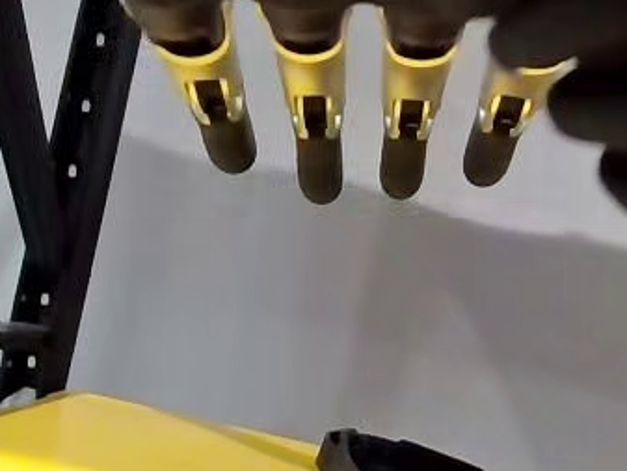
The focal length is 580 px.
For the spot at pixel (520, 49) and the spot at pixel (510, 421), which is farther from the camera? -> spot at pixel (510, 421)
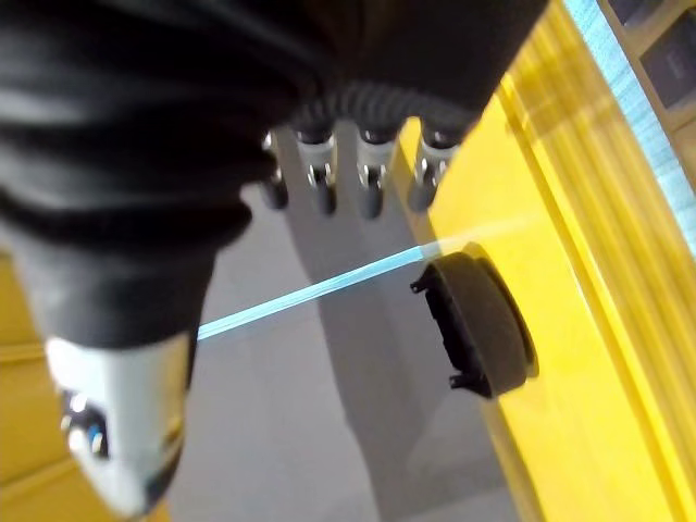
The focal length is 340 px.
For the spot at pixel (307, 136) and the spot at pixel (170, 325), which is farther from the camera? -> spot at pixel (307, 136)
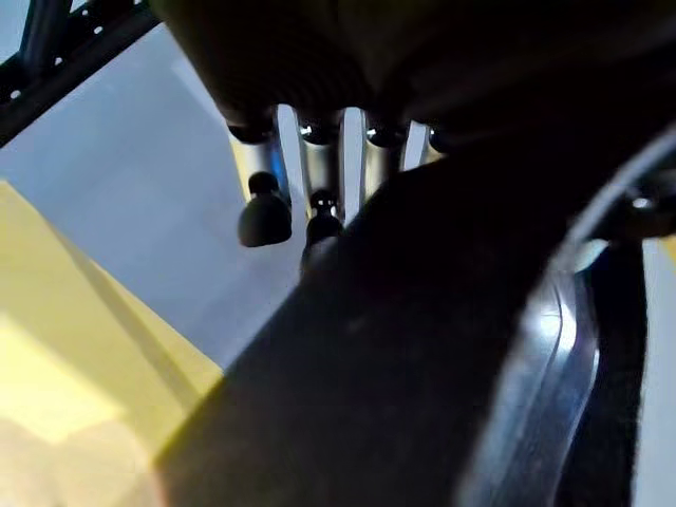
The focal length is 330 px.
For the spot at pixel (229, 111) and the spot at pixel (418, 488), which is farther from the camera? -> spot at pixel (229, 111)
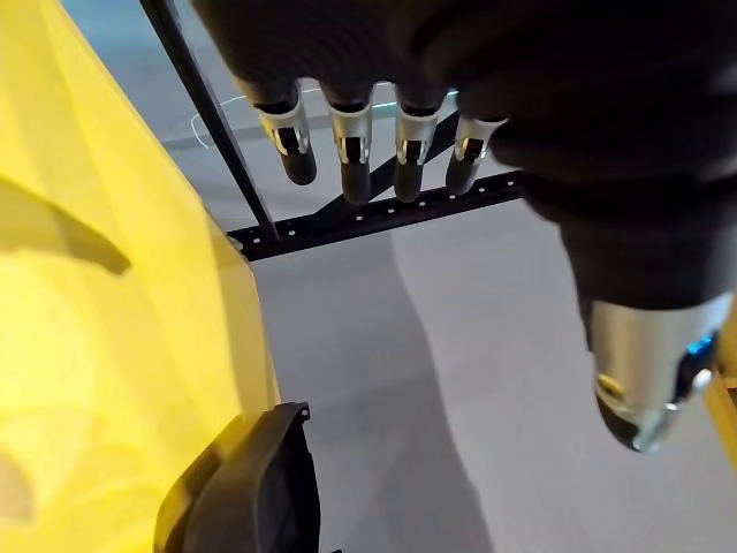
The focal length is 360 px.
For the spot at pixel (40, 468) and the spot at pixel (690, 333), which is farther from the camera? -> spot at pixel (690, 333)
